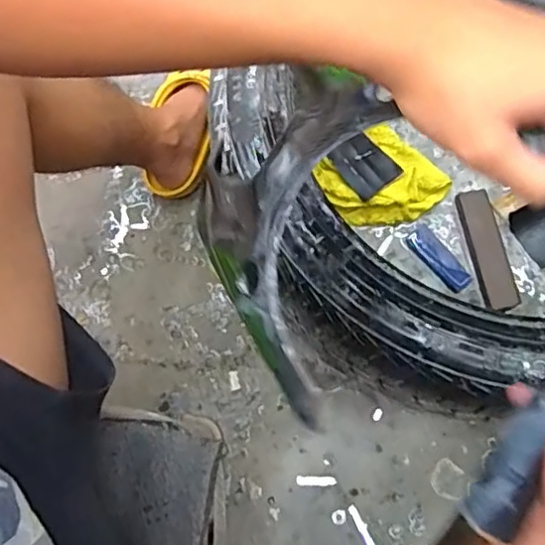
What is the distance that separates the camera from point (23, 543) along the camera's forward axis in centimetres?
37.0

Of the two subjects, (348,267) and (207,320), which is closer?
(348,267)

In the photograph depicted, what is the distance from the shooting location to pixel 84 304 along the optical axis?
828mm

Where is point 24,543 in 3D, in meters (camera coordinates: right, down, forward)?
(-0.141, 0.154, 0.371)

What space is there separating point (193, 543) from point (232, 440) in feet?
0.790

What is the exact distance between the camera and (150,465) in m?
0.571

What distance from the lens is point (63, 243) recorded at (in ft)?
2.799

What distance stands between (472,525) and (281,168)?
8.62 inches

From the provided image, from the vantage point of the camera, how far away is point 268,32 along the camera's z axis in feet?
0.797

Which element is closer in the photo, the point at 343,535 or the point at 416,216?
the point at 343,535

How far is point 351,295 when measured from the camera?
0.568 meters

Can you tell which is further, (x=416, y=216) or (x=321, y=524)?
(x=416, y=216)

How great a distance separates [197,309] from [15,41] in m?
0.594

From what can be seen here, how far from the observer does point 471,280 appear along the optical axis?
0.804 m

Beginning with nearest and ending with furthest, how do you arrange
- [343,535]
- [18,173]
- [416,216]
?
[18,173] < [343,535] < [416,216]

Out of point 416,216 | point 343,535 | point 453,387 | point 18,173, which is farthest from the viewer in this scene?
point 416,216

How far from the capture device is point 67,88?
1.664 feet

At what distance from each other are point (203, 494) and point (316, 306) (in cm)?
19.2

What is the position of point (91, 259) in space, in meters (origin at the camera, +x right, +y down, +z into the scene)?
(-0.243, -0.020, 0.842)

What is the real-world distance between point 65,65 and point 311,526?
2.117 feet

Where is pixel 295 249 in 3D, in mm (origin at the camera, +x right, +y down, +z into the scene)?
(23, -23, 578)

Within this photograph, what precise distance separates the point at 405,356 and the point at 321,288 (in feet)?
0.324

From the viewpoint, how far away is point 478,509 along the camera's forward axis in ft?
1.076
